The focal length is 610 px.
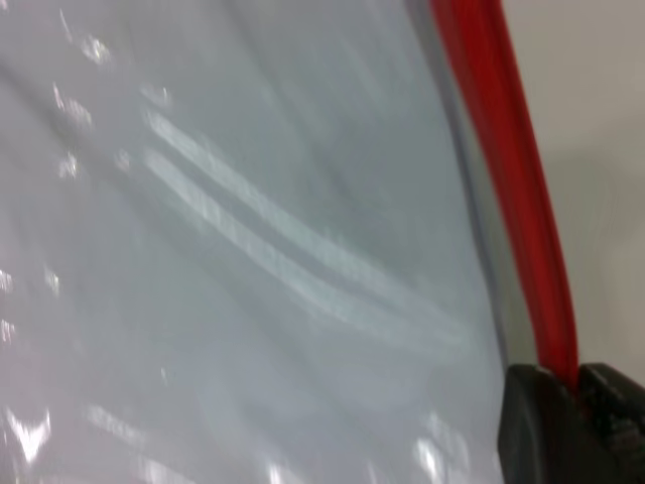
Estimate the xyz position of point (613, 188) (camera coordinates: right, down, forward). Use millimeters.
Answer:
(83, -17, 173)

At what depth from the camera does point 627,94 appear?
0.600 feet

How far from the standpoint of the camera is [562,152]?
7.19 inches

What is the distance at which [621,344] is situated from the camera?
158mm

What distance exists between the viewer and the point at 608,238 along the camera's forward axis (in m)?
0.17

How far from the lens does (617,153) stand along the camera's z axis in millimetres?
176

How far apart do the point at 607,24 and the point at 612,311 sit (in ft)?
0.31

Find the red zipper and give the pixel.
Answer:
(509, 151)

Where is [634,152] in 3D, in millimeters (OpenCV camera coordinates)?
(90, -27, 175)

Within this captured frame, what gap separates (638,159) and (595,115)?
19 millimetres

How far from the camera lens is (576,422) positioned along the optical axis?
9.9 centimetres

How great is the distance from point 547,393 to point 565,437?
16 millimetres

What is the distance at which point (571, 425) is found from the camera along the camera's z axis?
9.9cm

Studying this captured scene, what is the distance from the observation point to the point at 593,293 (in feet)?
0.54
